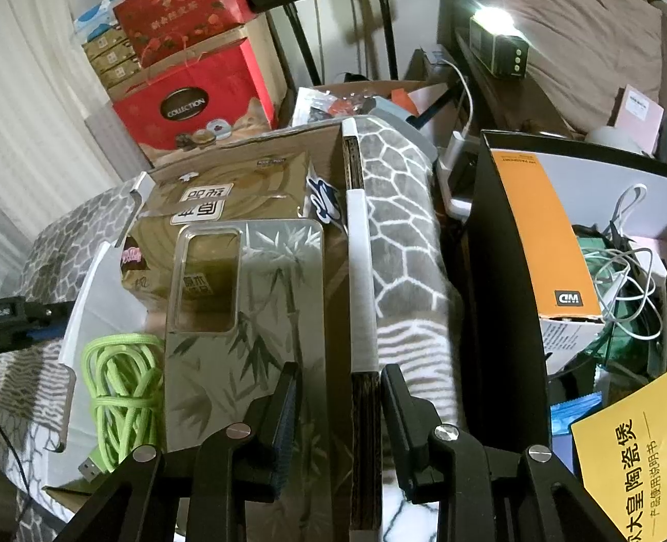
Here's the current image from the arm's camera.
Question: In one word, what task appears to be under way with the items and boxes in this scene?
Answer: Sorting

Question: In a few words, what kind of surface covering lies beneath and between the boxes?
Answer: A grey and white animal-print fabric

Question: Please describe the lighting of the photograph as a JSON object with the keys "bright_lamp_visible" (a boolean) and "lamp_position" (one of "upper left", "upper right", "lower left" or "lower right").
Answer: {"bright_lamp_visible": true, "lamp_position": "upper right"}

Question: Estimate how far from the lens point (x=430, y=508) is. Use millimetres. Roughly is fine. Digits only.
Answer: 113

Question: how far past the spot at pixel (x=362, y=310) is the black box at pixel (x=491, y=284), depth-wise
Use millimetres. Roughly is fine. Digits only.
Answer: 75

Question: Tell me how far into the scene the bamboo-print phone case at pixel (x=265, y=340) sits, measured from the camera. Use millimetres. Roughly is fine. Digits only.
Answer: 126

